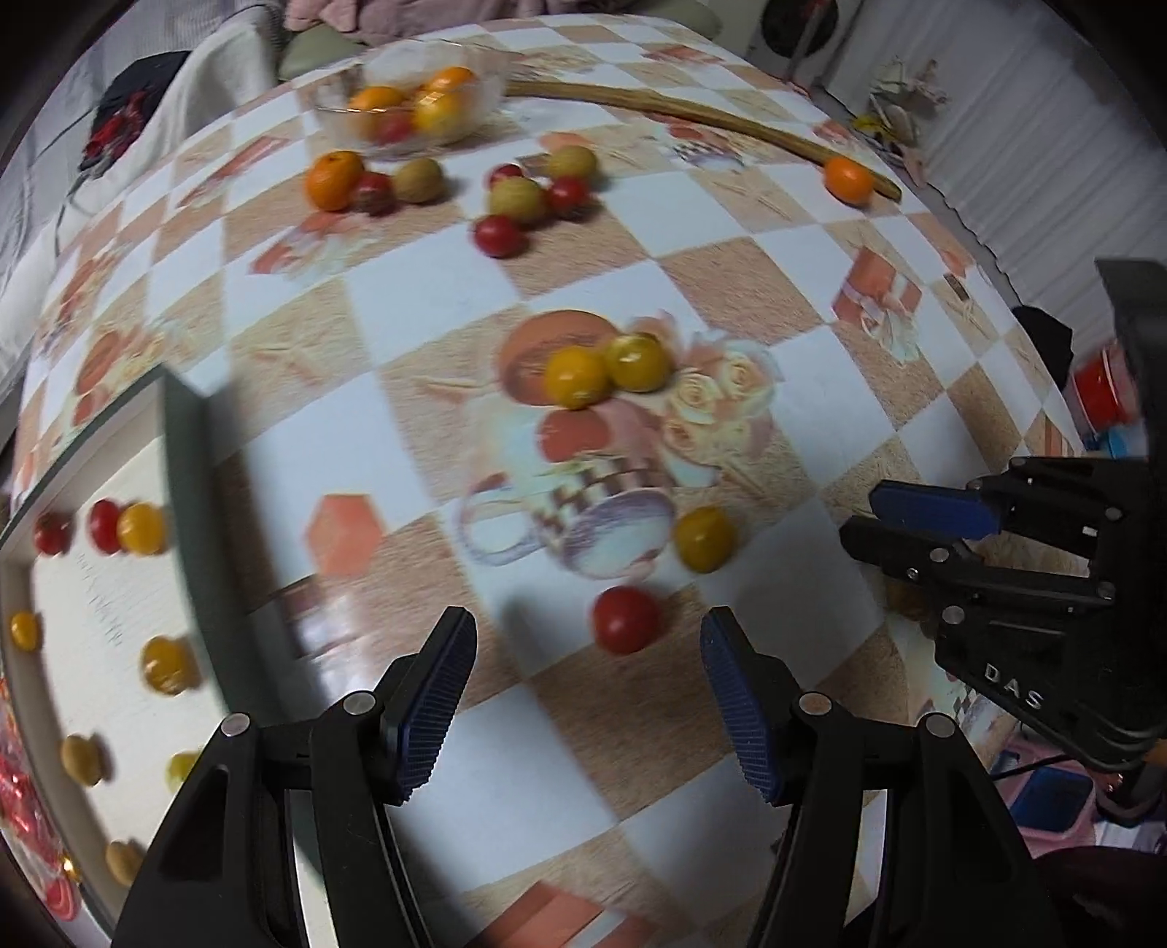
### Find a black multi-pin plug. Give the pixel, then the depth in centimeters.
I don't see a black multi-pin plug.

### Point to the table, then give the depth in centimeters.
(730, 278), 19 centimetres

### Locate a yellow tomato with one point.
(704, 538)

### Locate a red tomato with one point.
(626, 620)

